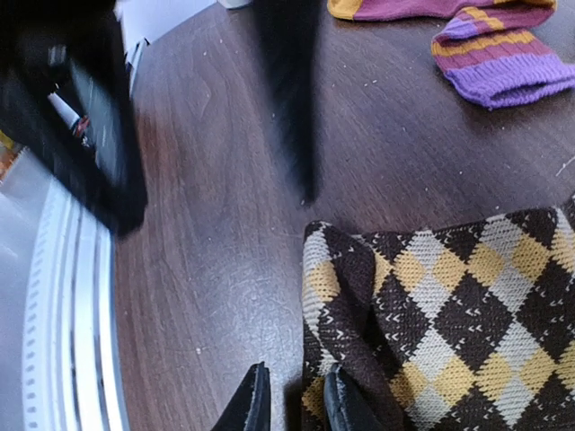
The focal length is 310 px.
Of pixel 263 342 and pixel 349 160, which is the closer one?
pixel 263 342

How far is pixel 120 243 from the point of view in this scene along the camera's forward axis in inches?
7.02

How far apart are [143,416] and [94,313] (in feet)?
0.250

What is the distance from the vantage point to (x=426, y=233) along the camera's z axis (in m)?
0.102

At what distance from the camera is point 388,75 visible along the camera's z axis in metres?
0.161

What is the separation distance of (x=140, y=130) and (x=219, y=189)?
13.9cm

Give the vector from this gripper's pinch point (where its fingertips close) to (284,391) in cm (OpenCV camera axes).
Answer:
(-0.4, 1.2, 0.9)

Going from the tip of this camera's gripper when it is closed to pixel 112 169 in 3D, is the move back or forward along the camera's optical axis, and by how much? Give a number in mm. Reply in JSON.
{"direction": "back", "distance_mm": 18}

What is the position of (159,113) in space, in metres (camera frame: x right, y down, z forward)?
(-0.118, -0.089, 0.245)

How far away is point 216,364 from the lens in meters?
0.116

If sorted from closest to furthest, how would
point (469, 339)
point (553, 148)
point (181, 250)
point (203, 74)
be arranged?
point (469, 339), point (553, 148), point (181, 250), point (203, 74)

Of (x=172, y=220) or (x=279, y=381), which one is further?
(x=172, y=220)

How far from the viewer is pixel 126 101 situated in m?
0.078

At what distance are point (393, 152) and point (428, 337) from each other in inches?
3.32

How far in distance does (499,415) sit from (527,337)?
0.085 feet

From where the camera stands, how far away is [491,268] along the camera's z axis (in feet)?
0.274

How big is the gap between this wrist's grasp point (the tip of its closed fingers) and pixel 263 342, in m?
0.026

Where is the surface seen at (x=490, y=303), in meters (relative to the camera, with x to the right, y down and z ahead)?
(0.063, 0.028, 0.080)

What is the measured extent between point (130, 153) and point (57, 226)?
9.12 inches

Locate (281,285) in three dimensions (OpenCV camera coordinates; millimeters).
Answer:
(-4, 30, 124)

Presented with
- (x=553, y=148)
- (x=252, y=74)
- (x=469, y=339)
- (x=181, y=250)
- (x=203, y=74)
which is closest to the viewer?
(x=469, y=339)

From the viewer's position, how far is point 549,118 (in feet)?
0.357

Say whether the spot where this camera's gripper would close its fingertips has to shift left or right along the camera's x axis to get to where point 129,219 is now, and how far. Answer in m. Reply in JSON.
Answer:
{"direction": "left", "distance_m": 0.045}

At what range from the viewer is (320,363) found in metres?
0.087

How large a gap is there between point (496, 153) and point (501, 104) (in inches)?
0.99

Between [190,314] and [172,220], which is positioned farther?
[172,220]

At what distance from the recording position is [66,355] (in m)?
0.149
